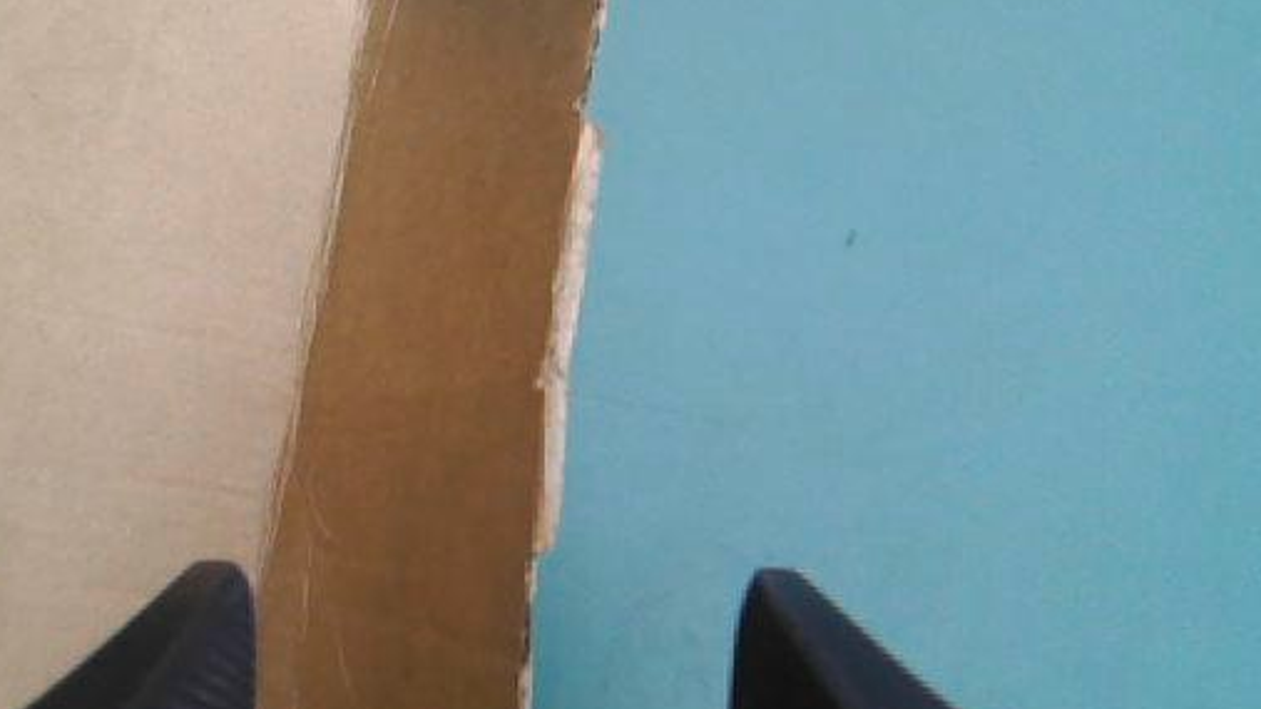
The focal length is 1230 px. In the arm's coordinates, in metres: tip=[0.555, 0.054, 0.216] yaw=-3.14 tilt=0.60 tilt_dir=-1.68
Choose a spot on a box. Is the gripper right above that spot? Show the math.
Box: at (128, 252)
Spot straight below the gripper: (436, 635)
Offset right in the image ≈ -0.066 m
Offset up in the image ≈ 0.075 m
Image right, in the arm's axes = (cos(yaw), sin(yaw)) = (cos(-3.14), sin(-3.14)) = (-1.000, -0.002)
Image up, in the arm's axes = (-sin(yaw), cos(yaw)) = (0.002, -1.000)
Move = offset right × image right + offset up × image up = -0.066 × (-1.000, -0.002) + 0.075 × (0.002, -1.000) = (0.066, -0.075) m
Goal = tip + move = (0.555, 0.054) + (0.066, -0.075) = (0.621, -0.021) m
Length of the move = √(0.066² + (-0.075)²) = 0.100 m
Lined up (within 0.02 m)? 0.100 ≥ 0.02, so no
